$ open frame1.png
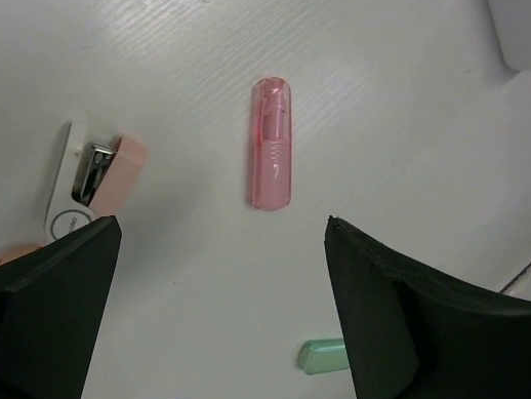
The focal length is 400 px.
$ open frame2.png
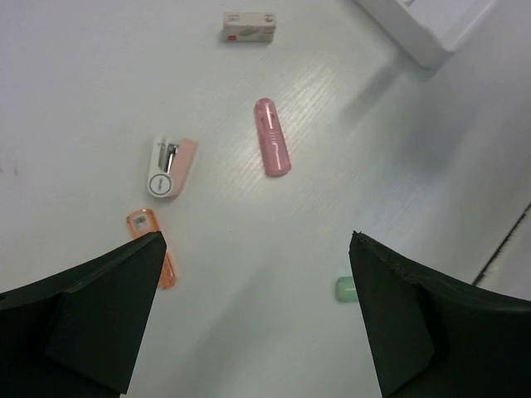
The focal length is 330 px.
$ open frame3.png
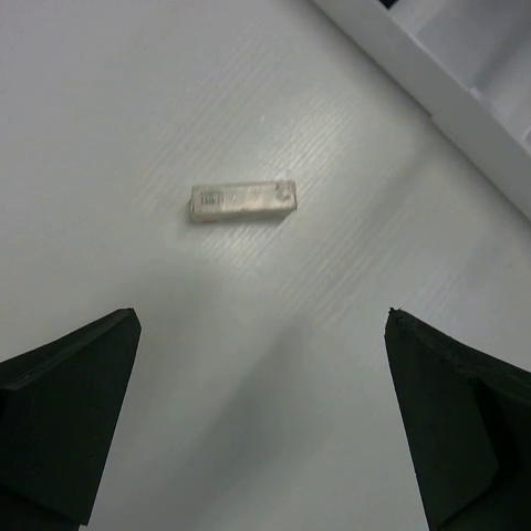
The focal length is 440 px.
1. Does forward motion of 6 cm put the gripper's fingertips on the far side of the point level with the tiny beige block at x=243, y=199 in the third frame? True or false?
False.
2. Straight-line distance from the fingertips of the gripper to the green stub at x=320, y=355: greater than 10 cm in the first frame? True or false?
True.
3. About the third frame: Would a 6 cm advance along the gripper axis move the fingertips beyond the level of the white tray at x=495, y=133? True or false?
False.
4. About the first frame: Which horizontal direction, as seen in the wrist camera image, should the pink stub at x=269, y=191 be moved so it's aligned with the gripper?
left
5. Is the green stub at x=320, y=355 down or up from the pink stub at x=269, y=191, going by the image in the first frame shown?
down
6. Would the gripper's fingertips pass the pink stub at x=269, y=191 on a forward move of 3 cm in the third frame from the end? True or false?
False.
